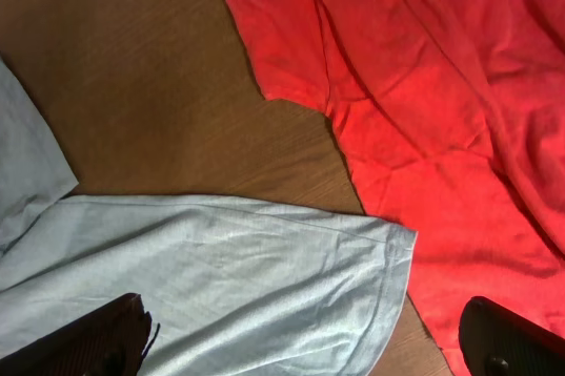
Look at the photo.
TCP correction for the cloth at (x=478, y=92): Right: 15 centimetres / up: 3 centimetres
